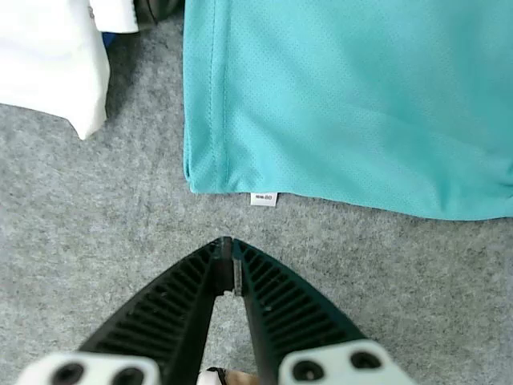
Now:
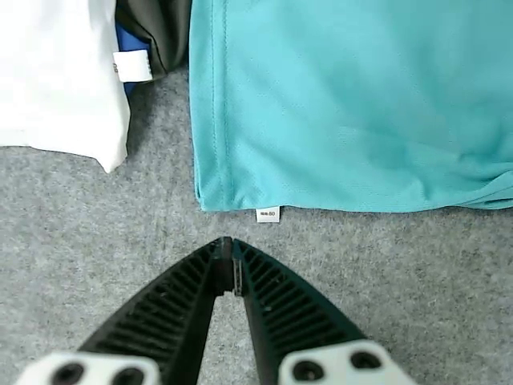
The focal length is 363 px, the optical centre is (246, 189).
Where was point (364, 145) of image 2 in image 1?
[381, 129]
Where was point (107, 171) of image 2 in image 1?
[82, 137]
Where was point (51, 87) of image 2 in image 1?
[12, 33]
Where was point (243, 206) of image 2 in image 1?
[238, 189]
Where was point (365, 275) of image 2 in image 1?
[363, 266]
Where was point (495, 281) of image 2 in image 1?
[496, 280]
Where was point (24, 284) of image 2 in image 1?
out of view
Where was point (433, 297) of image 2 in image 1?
[429, 292]
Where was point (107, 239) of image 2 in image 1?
[83, 211]
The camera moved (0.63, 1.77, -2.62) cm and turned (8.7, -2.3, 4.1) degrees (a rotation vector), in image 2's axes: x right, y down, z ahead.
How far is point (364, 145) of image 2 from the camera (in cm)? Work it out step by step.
Same point in image 1: (381, 129)
Lens distortion: small
With the camera's turn undone = (381, 129) rotated by (-8.7, 2.3, -4.1) degrees = (393, 174)
Shift in x = 393 - 364 = 29 px
Pixels from centre = 393 - 246 = 147 px
Depth = (focal length · move right - pixels from centre · move ahead) / shift = (363 · 0.63 - 147 · (-2.62)) / 29 = (228.69 - (-385.14)) / 29 = 613.83 / 29 = 21.2 cm
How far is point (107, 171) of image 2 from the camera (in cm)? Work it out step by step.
Same point in image 1: (82, 137)
Lens distortion: small
With the camera's turn undone = (82, 137) rotated by (-8.7, 2.3, -4.1) degrees = (99, 204)
Shift in y = 204 - 171 = 33 px
Pixels from centre = 204 - 189 = 15 px
Depth = (focal length · move down - pixels from centre · move ahead) / shift = (363 · 1.77 - 15 · (-2.62)) / 33 = (642.51 - (-39.3)) / 33 = 681.81 / 33 = 20.7 cm
